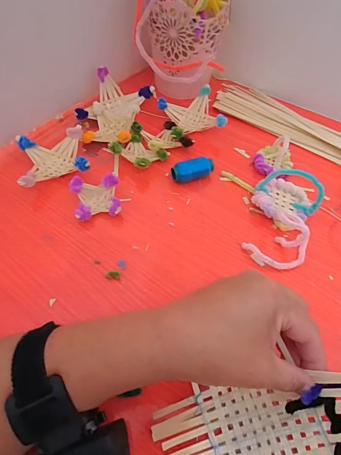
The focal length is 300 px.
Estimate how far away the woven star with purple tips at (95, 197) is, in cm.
36.0
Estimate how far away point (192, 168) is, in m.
0.389
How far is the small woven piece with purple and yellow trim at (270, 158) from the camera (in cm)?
41.1
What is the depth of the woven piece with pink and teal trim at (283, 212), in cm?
34.5
